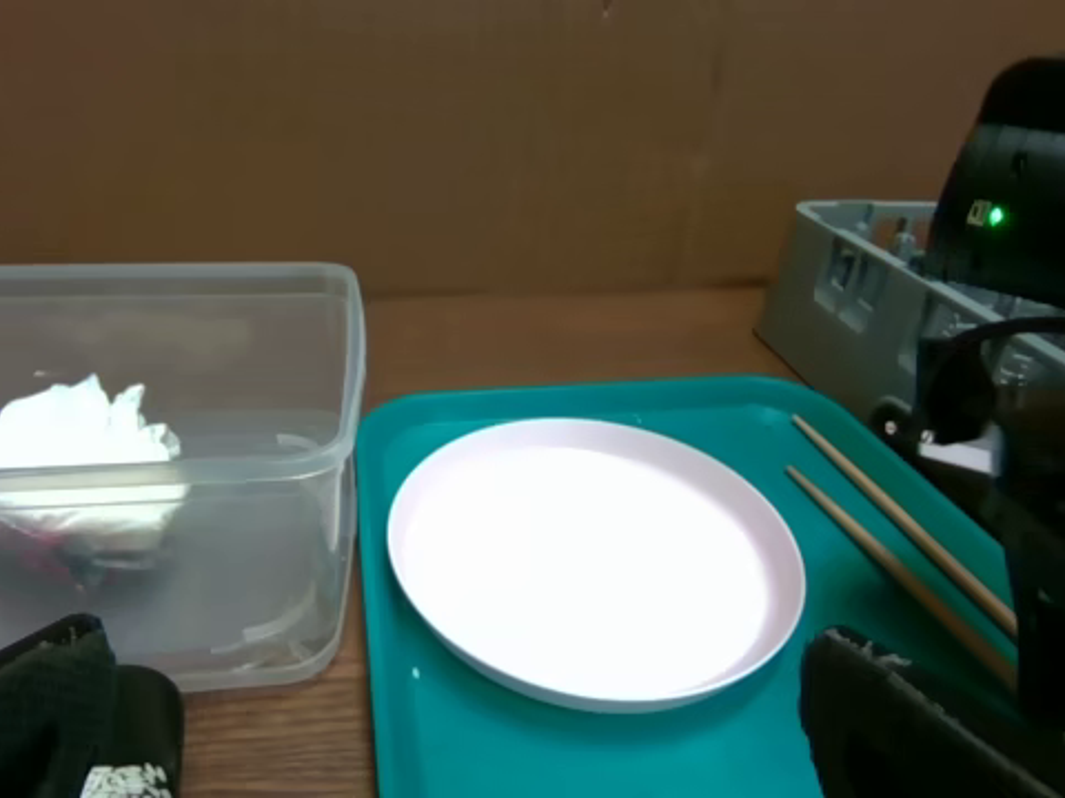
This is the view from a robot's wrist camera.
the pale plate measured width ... 7.2 inches.
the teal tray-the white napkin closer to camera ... The teal tray.
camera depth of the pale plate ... 13.3 inches.
